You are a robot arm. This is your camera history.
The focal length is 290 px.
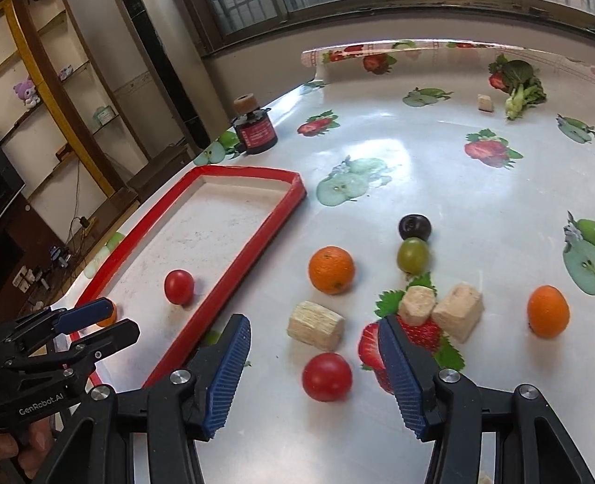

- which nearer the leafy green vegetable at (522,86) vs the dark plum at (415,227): the dark plum
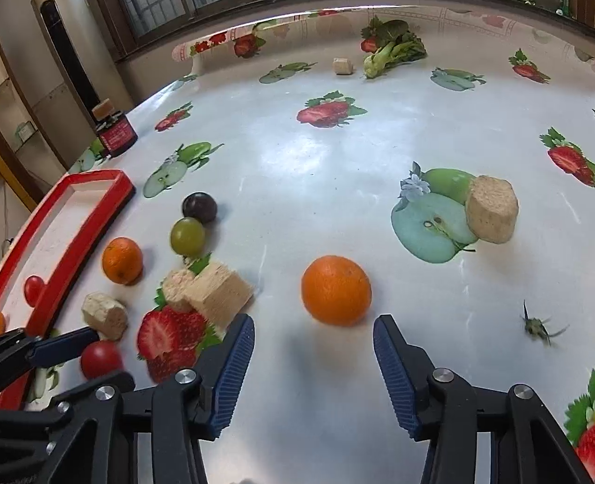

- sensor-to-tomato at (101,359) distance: 13.5 cm
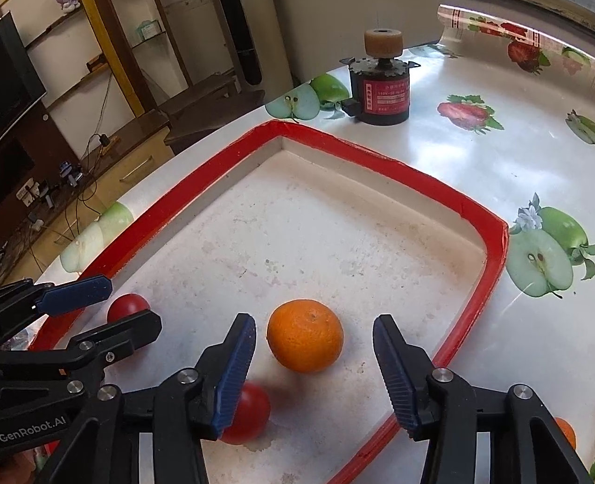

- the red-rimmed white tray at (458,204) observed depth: 14.8 cm
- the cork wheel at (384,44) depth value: 19.0 cm
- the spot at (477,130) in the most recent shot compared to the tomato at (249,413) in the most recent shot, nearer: the tomato at (249,413) in the most recent shot
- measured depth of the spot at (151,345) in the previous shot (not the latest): 16.1 cm
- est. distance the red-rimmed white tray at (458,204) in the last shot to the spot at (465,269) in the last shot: 3.8 cm
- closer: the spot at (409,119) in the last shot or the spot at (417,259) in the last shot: the spot at (417,259) in the last shot
